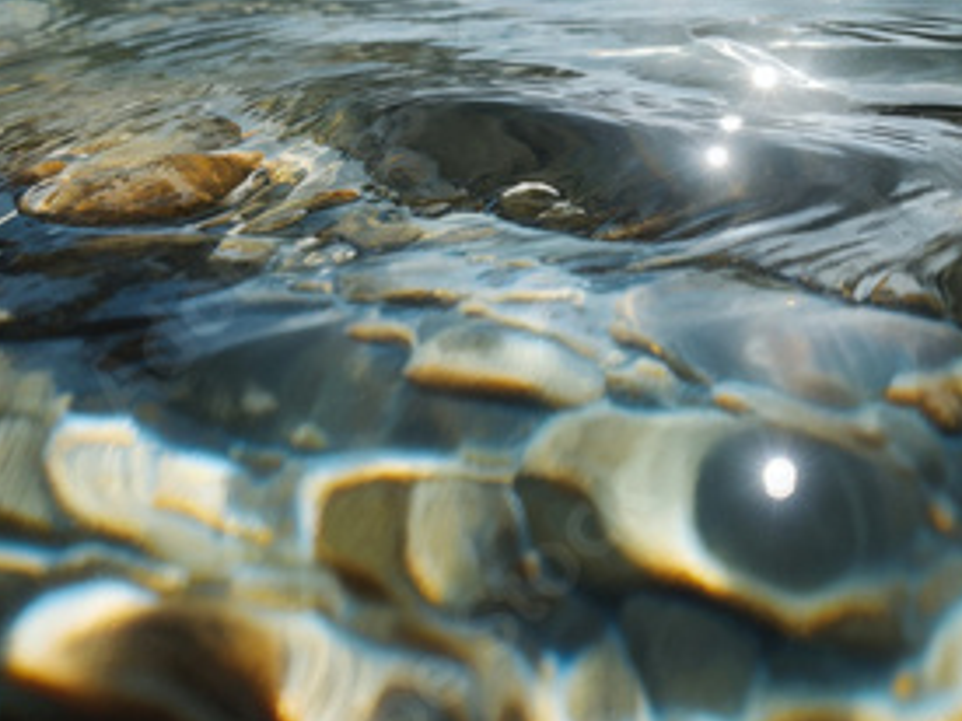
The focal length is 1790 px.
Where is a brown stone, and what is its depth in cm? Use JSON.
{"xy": [138, 190], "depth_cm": 68.3}
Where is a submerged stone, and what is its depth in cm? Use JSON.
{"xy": [736, 519], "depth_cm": 49.7}
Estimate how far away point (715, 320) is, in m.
0.573
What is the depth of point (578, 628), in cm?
47.5
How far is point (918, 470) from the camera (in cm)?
51.0
